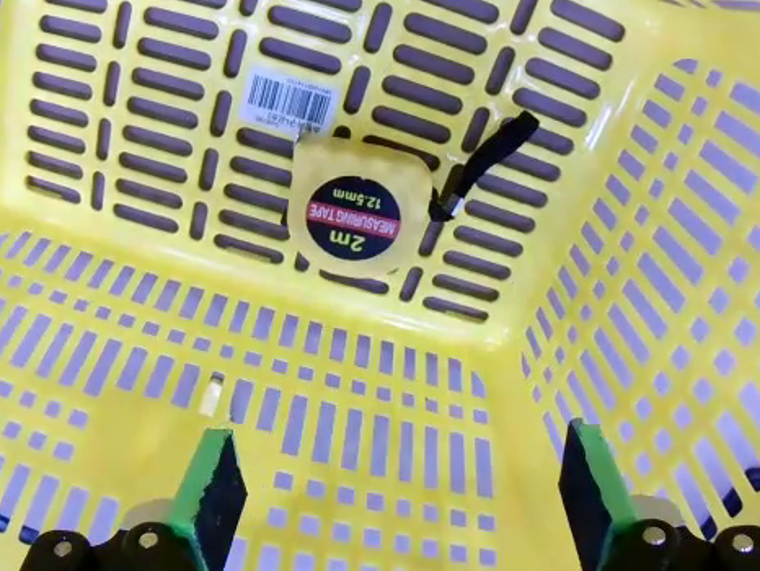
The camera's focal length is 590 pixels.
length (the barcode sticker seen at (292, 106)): 4.1 centimetres
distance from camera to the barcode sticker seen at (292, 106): 26.1 centimetres
